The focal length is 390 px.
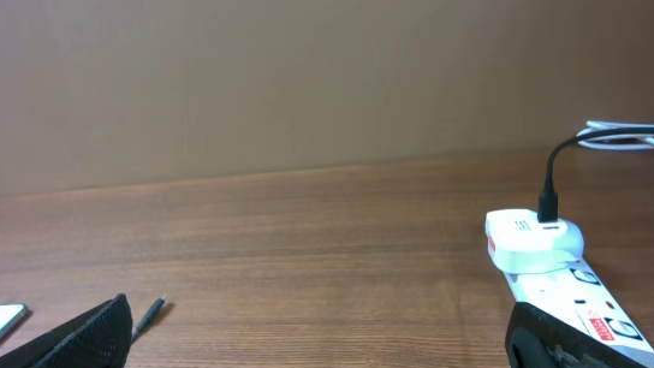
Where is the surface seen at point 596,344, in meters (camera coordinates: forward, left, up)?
(0.072, -0.049, -0.029)

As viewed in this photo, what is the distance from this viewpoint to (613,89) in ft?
1.797

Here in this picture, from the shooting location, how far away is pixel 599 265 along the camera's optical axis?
14.09 inches

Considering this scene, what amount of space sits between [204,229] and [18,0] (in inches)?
17.46

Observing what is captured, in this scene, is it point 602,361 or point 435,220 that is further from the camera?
point 435,220

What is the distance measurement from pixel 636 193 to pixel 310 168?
42.7 centimetres

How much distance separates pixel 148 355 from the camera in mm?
331

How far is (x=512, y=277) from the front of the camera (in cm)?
33.7

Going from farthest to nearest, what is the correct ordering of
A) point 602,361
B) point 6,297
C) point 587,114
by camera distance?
point 587,114
point 6,297
point 602,361

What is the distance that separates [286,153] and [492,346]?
16.63 inches

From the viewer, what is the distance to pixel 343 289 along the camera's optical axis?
37.5 cm

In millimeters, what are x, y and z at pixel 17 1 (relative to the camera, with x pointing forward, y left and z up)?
(556, 457, 269)

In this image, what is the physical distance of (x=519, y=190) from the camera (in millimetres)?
489

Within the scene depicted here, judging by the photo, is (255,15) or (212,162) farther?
(212,162)

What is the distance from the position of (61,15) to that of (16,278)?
377 millimetres

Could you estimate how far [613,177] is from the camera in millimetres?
488

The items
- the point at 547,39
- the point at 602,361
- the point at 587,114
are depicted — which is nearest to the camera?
the point at 602,361

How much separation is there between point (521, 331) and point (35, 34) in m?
0.736

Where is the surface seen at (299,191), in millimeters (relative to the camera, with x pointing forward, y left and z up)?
(570, 40, -11)

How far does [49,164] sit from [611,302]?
811 mm

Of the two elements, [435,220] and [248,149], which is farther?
[248,149]

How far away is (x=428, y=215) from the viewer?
466 mm

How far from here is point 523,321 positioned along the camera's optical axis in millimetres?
89
